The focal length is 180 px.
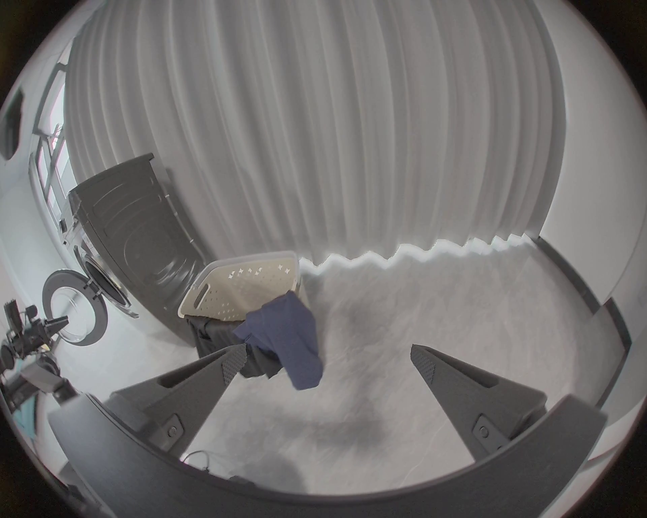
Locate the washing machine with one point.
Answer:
(134,229)

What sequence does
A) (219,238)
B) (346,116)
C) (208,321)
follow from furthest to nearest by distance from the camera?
(219,238), (346,116), (208,321)

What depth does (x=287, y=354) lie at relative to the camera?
0.387 metres

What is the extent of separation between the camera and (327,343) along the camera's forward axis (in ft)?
2.158

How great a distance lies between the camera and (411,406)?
0.418 metres

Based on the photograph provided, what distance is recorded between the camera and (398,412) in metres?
0.413

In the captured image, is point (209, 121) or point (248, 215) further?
point (248, 215)

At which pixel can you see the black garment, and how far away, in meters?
(210, 333), 0.402 meters

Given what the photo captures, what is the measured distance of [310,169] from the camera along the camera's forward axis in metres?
0.685

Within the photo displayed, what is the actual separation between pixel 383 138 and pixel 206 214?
96.0 cm

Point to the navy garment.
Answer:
[283, 331]

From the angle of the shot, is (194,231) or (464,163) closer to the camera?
(464,163)

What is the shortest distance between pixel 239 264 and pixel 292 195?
394 mm

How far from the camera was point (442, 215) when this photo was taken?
79.6 centimetres

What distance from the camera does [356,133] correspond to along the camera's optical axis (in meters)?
0.587

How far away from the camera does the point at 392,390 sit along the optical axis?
47.4 centimetres

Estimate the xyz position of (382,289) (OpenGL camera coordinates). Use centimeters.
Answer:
(28.4, -15.1, -83.0)

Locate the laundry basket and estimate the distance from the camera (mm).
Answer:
[236,285], 668 mm

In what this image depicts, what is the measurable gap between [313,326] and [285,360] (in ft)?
0.374

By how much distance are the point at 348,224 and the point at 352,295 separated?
34.7cm

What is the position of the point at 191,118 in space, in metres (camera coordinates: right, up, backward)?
(-0.568, 0.595, -0.500)
